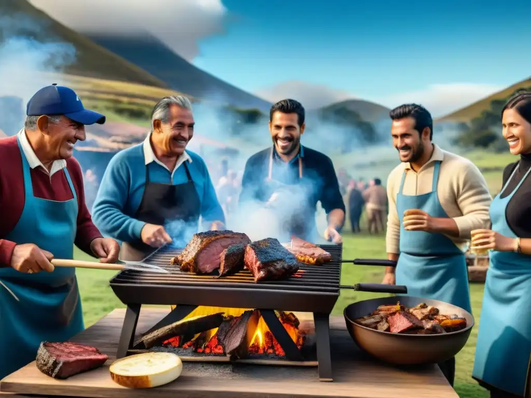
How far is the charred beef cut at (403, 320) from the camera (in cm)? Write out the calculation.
Opposite edges: (389, 331), (422, 323)
Physical size ≈ 18.7 cm
Size in the image = √((422 - 389)² + (331 - 323)²) = 34 px
Focal length ≈ 450 px
Distance = focal length · physical size / size in the image = 450 · 18.7 / 34 = 247.5 cm
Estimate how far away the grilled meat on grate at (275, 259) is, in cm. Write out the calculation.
Opposite edges: (244, 262), (298, 262)
Physical size ≈ 31.6 cm
Size in the image = 298 - 244 = 54 px
Distance = focal length · physical size / size in the image = 450 · 31.6 / 54 = 263.3 cm
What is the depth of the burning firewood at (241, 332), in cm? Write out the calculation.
Opposite edges: (247, 310), (231, 359)
Physical size ≈ 30.5 cm
Size in the image = √((247 - 231)² + (359 - 310)²) = 52 px
Distance = focal length · physical size / size in the image = 450 · 30.5 / 52 = 263.9 cm
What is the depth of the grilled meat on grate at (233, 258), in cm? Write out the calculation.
Opposite edges: (245, 244), (218, 276)
Physical size ≈ 24.6 cm
Size in the image = √((245 - 218)² + (276 - 244)²) = 42 px
Distance = focal length · physical size / size in the image = 450 · 24.6 / 42 = 263.6 cm
